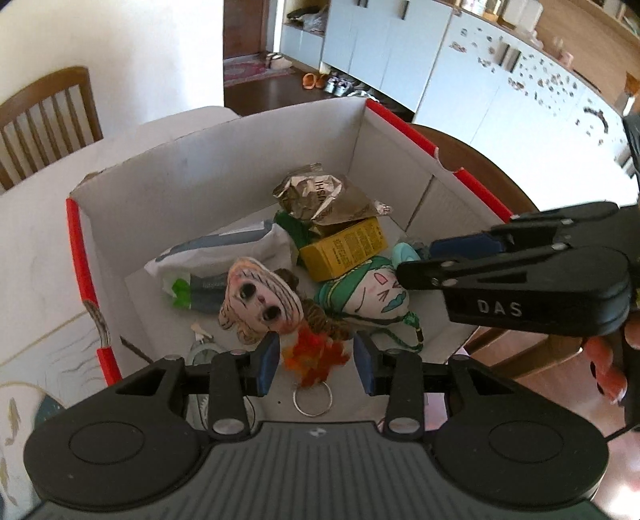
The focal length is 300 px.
Considering the gripper fingers open to 0.06 m, is the flat yellow carton at x=344, y=250 narrow enough to fit between them?

Yes

The green-haired cartoon-face cushion at x=366, y=292 remains still. In the picture, must the crinkled silver snack bag at x=320, y=196 travel down or up to get to it?

down

Measured from the camera's view, what's the offset of the flat yellow carton at x=344, y=250 from the crinkled silver snack bag at x=320, y=196 in left/right, up/down and forward/back? (in m) Count right and down and forward as positive.

[+0.018, +0.041, +0.005]

